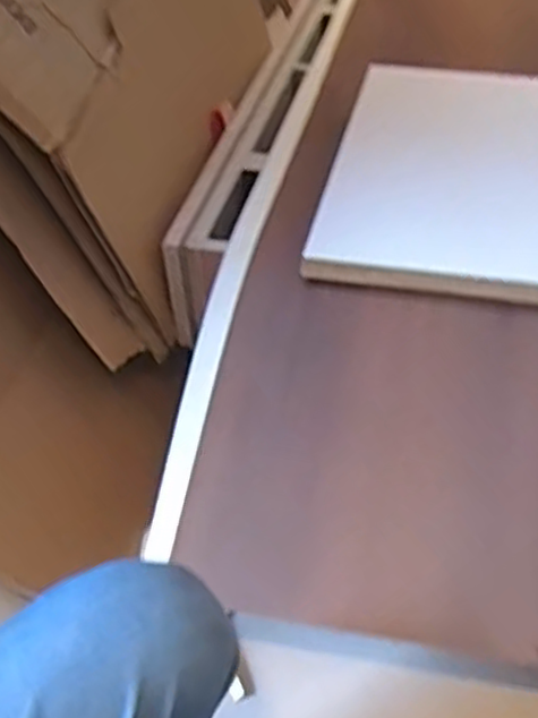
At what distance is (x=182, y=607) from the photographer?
0.43m

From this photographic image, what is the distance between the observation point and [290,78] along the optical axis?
1227 millimetres

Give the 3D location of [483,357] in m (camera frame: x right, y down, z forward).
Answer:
(0.215, -0.002, 0.789)

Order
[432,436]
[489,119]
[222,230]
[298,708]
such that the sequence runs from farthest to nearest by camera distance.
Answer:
[489,119] → [222,230] → [298,708] → [432,436]

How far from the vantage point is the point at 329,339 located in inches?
32.60

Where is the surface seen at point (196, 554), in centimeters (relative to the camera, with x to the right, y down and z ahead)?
(-6.8, 18.2, 73.4)

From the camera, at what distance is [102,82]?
854 mm

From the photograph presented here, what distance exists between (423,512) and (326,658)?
25.1 centimetres

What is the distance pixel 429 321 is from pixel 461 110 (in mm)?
391

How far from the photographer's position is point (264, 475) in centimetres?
76.1

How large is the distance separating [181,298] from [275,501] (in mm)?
310

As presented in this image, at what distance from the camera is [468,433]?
0.76 m

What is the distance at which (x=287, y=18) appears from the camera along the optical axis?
1.31 m

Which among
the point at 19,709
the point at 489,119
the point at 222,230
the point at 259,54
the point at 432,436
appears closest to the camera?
the point at 19,709

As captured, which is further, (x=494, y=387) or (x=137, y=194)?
(x=137, y=194)

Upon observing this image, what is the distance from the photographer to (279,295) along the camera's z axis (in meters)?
0.87

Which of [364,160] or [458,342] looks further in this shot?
[364,160]

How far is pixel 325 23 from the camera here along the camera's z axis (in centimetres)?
136.6

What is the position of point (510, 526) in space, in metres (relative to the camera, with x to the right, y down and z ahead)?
(0.229, 0.158, 0.737)

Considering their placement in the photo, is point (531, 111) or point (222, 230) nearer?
point (222, 230)

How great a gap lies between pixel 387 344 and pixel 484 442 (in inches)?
5.53

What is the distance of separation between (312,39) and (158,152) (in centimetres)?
51.1

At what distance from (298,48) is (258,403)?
730 millimetres
